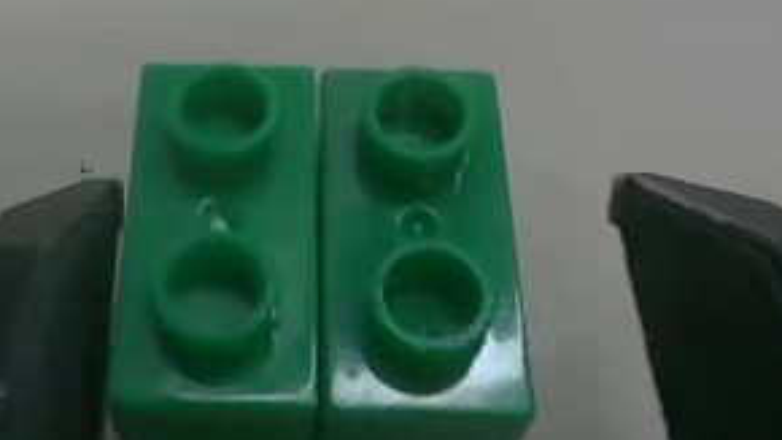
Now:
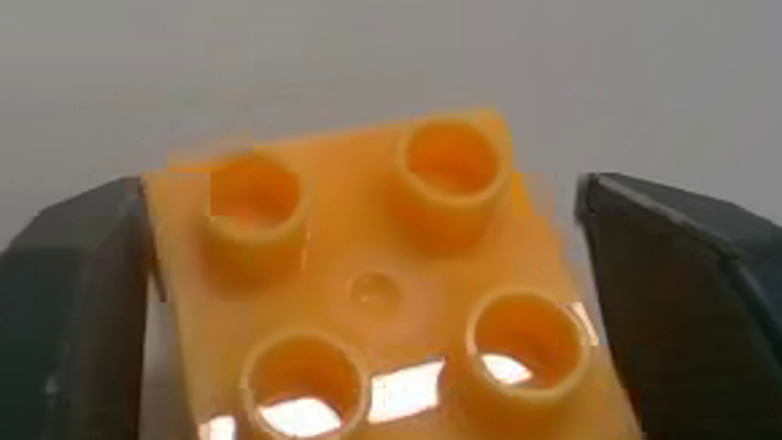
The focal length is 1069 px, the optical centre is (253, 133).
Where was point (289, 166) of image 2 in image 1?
moved
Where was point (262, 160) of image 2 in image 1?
moved
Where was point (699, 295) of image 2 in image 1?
on the gripper
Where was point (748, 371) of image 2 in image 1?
on the gripper
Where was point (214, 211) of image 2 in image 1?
moved
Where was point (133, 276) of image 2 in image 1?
on the gripper
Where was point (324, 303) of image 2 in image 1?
moved
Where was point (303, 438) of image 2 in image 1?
moved
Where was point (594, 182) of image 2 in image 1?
on the gripper
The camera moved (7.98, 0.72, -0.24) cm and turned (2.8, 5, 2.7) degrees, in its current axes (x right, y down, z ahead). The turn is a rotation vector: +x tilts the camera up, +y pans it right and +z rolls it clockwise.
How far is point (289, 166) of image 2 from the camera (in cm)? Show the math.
In image 1: it moved, so can't triangulate
Depth ≈ 8.8 cm
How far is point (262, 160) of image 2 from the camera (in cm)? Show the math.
In image 1: it moved, so can't triangulate
Depth ≈ 8.8 cm
